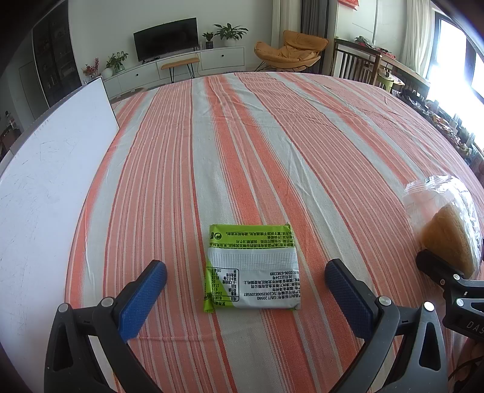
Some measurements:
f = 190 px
Input: Tell me how wide the green packet is. In mm, please. Reply in plain English.
Output: My estimate is 54 millimeters.
Input: Where along the depth axis is the green packet, counting from the camera? In mm, please. Reply in plain English.
Output: The depth is 103 millimeters.
